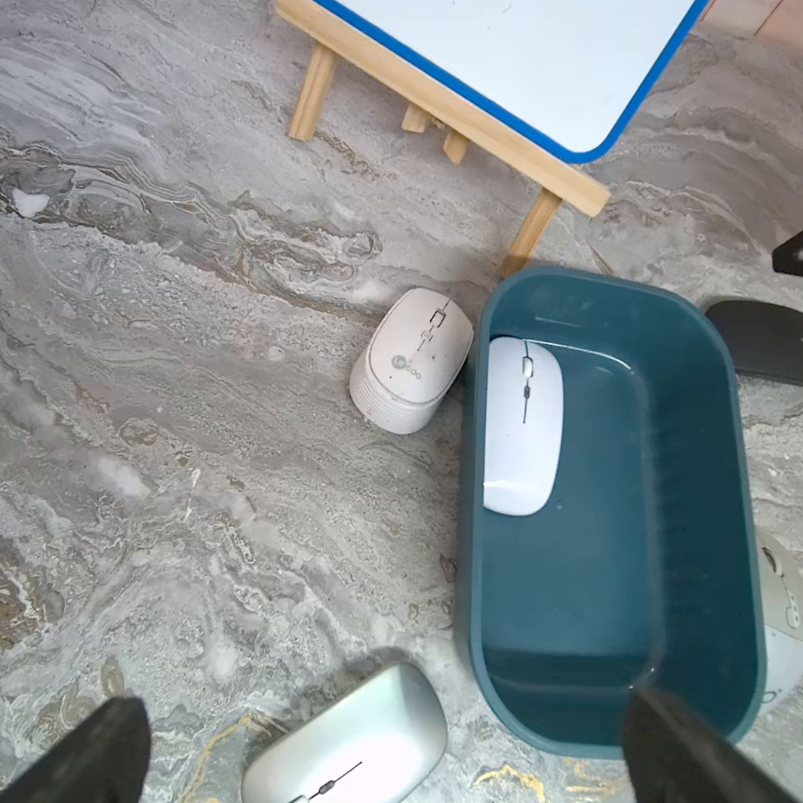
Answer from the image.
1. Of right or left, which half of the picture contains the dark teal storage box at <607, 596>?
[a] left
[b] right
[b]
2. Suppose a haze effect is added that grows stronger toward the bottom of the picture; which of the silver mouse at <326, 782> or the wooden easel looks hazier?
[a] the silver mouse
[b] the wooden easel
[a]
3. To slide the white mouse at <527, 386> away from the centre of the photo, which side of it should I push, left or right?
[a] left
[b] right
[a]
4. A vertical line sweeps across the photo from right to left. Which does it reach last, the silver mouse at <326, 782> or the white mouse at <527, 386>?
[a] the white mouse
[b] the silver mouse
[b]
5. If you index the photo as a matrix with rows counted from the top, does the silver mouse at <326, 782> sit in a later row than the white mouse at <527, 386>?
[a] no
[b] yes
[b]
